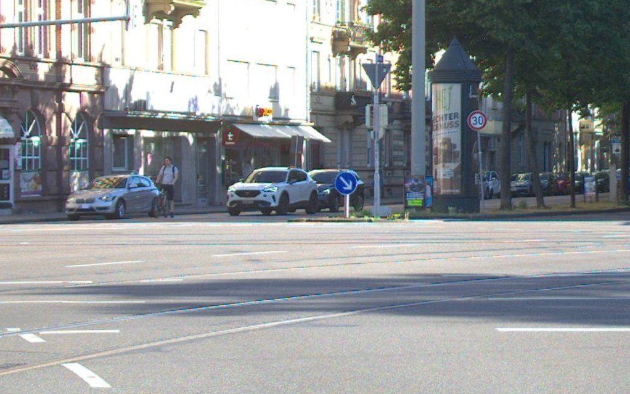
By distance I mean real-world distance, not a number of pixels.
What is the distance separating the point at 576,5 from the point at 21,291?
159 ft

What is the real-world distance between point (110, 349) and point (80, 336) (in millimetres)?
1027

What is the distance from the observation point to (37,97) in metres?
71.0

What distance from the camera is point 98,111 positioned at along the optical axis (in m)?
76.5

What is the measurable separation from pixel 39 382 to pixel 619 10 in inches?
2249

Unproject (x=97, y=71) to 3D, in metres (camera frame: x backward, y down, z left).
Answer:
(-74.99, -4.41, 7.66)

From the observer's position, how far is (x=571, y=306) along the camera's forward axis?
1932 cm

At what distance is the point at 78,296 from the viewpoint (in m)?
20.4

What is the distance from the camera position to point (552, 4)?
70.2 meters

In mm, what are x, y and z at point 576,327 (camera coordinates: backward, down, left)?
(-17157, 1060, -2135)

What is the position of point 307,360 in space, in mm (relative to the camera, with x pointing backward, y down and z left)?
(-14455, 1109, 53)

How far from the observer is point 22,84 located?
69.7 metres

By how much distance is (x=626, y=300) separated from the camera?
65.2ft

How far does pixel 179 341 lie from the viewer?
51.5 ft

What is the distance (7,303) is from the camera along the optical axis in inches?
774
